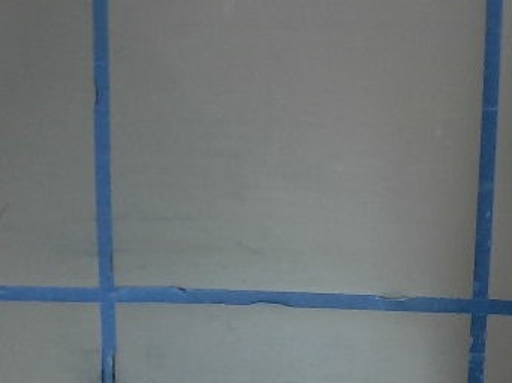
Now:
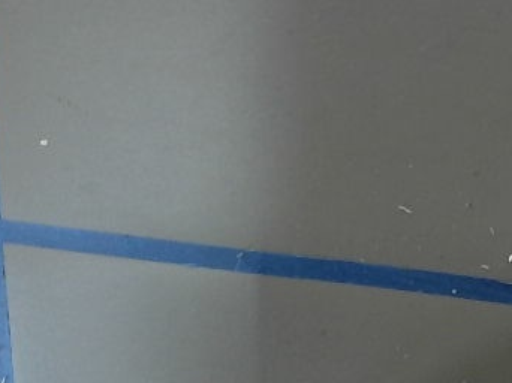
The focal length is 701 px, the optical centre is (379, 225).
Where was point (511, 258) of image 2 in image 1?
out of view
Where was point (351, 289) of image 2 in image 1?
out of view
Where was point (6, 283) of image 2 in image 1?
[487, 342]
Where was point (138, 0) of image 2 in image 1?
out of view
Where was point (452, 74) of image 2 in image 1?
out of view
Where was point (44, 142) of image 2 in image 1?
out of view
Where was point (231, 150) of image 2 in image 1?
out of view
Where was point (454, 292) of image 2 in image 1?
out of view
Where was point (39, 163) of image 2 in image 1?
out of view
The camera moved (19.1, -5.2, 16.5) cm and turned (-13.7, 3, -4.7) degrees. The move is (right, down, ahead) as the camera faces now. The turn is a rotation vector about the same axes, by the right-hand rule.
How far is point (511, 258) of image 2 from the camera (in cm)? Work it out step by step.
Match in image 1: out of view, so can't triangulate
Depth by eye ≈ 26.5 cm
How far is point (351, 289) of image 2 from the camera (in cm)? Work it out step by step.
Match in image 1: out of view, so can't triangulate
Depth by eye ≈ 27.3 cm
